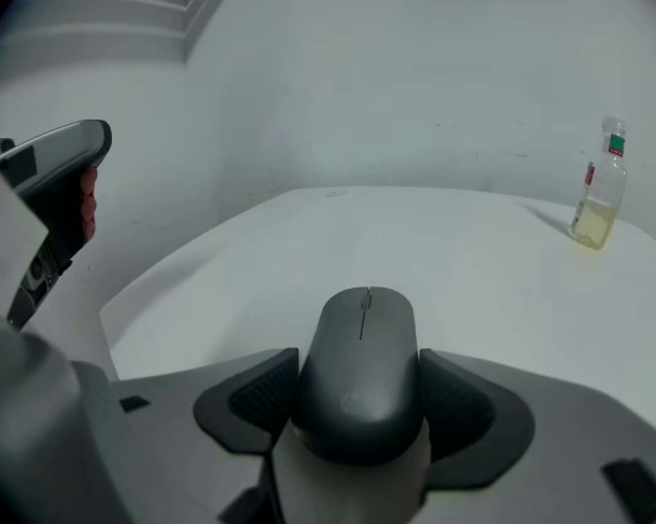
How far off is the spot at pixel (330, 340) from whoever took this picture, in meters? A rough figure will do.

0.09 m.

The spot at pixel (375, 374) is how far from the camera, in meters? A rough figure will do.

0.07 m.

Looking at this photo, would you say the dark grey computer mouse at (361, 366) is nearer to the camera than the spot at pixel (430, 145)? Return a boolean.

True

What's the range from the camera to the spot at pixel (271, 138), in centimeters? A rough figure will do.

62 cm.

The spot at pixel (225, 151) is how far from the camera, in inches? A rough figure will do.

28 in.

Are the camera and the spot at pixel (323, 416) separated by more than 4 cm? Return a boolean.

True

